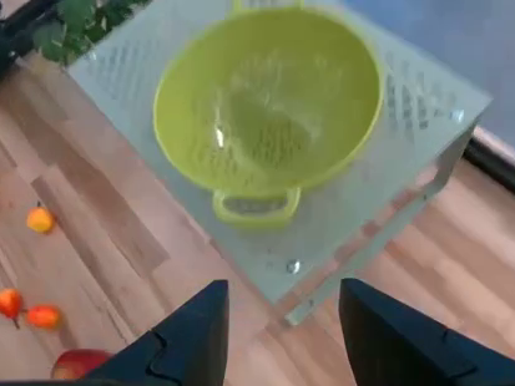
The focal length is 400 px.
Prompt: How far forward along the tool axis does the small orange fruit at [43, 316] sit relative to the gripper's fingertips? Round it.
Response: around 0.30 meters

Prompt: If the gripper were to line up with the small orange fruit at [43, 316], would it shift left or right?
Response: left

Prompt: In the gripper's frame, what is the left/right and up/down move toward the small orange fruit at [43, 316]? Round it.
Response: 0.25 meters left, then 0.20 meters down

